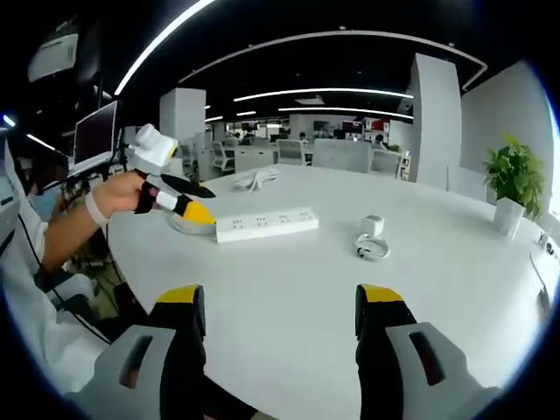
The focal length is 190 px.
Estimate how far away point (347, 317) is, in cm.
17.4
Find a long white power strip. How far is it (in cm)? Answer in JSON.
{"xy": [249, 227], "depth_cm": 33.5}
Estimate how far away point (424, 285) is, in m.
0.196
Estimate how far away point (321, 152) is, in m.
1.369
